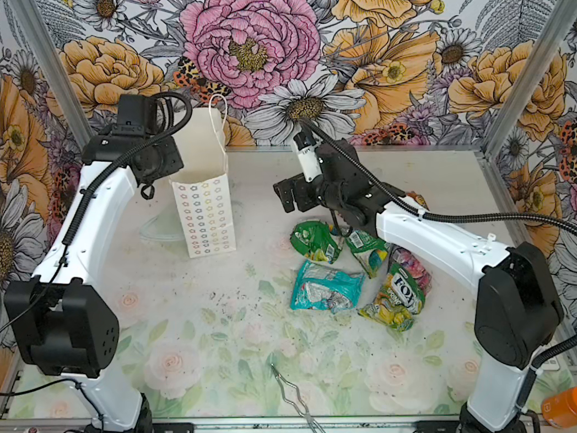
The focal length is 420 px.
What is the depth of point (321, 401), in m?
0.806
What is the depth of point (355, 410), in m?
0.798
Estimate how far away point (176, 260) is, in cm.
100.1
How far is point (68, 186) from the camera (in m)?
1.147
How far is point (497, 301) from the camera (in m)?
0.475
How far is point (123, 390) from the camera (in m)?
0.621
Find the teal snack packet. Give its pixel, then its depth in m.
(317, 287), 0.900 m
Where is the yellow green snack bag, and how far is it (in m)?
(406, 286), 0.850 m
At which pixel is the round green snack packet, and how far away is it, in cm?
(312, 238), 97.1 cm
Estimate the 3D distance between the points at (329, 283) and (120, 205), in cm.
50.9
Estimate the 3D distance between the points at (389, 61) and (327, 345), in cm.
69.7
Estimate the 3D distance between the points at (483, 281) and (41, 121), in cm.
100.9
